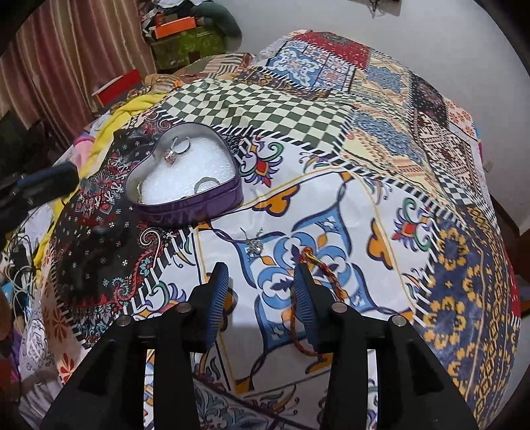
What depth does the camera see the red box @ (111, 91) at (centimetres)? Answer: Approximately 70.3 cm
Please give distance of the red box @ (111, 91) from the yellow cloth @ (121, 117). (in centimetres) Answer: Approximately 72.0 cm
